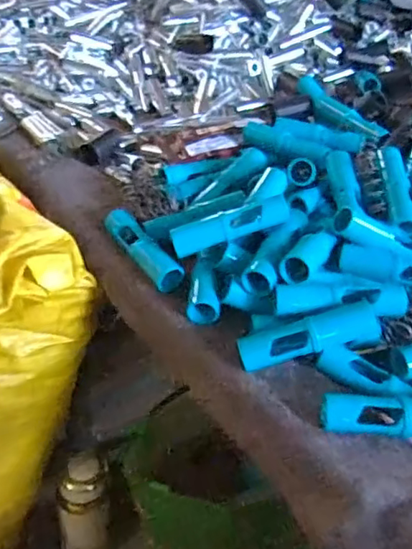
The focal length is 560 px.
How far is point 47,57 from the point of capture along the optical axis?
0.98 metres

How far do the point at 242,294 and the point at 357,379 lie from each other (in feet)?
0.42

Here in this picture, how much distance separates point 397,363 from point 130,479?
45.8cm

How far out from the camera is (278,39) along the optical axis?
100.7 centimetres

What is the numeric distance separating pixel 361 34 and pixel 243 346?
81.6cm

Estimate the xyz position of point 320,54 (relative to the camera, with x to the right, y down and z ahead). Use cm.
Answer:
(21.3, -40.9, 100.9)

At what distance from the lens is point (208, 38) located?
0.99 metres

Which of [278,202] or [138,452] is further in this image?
[138,452]

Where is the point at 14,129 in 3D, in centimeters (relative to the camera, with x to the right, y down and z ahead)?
(-27.7, -21.0, 81.0)

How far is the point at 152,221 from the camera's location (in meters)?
0.62

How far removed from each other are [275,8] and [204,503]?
2.881 feet

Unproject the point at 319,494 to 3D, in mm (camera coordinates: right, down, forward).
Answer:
(89, 170, 450)

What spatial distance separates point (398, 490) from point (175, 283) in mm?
271

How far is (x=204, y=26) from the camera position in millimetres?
1013

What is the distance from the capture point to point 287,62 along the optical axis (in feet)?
3.22

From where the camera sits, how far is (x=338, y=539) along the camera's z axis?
0.44 meters

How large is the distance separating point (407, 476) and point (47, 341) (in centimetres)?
39.6

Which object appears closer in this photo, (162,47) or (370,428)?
(370,428)

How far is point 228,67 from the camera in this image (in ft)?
3.12

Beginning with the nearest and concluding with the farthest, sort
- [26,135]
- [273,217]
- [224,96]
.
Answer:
[273,217], [26,135], [224,96]

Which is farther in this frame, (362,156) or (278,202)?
(362,156)

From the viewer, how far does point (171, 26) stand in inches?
39.54

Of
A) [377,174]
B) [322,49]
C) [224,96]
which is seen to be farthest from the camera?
[322,49]
